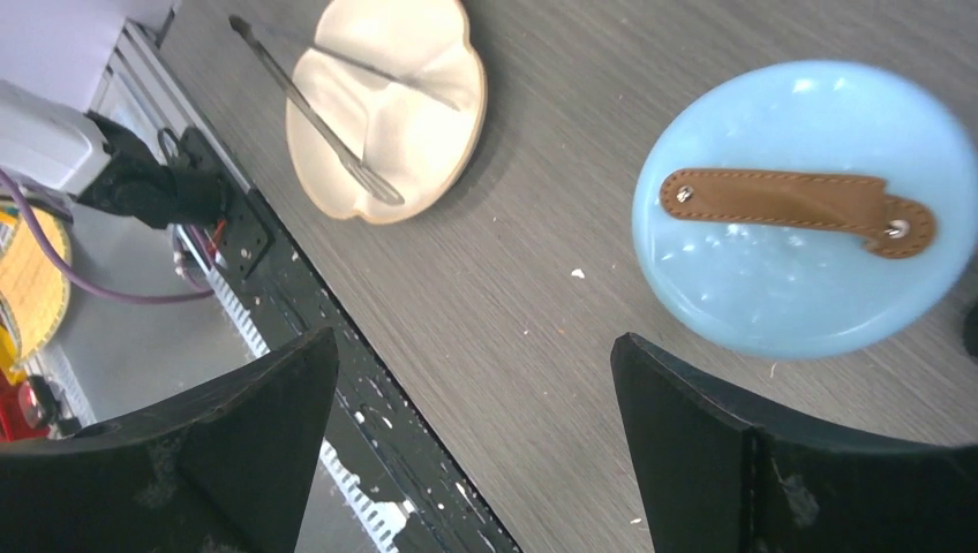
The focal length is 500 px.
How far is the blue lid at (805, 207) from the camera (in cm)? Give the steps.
Actual size ≈ 10.3 cm
Edges: (805, 61), (805, 357)
Apparent size = 357 − 61 = 296 px
Distance from the camera = focal length × actual size / apparent size = 500 × 10.3 / 296 = 17.4 cm
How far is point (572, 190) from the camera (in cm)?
37.8
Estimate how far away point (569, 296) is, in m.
0.381
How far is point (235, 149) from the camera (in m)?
0.563
